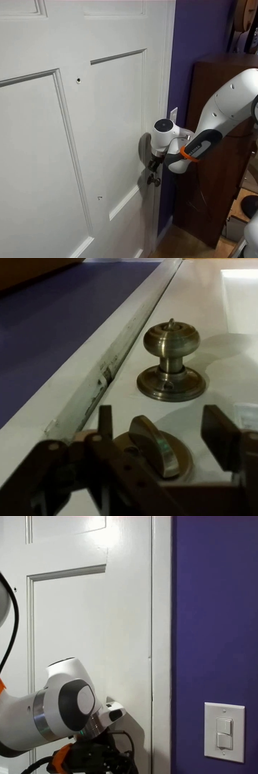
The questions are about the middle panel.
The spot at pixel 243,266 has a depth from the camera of 37.8 in.
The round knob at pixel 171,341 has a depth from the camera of 10.1 in.
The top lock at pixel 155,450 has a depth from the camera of 7.3 in.
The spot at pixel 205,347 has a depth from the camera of 14.9 in.
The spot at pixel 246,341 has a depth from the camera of 15.5 in.
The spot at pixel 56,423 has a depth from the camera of 8.4 in.
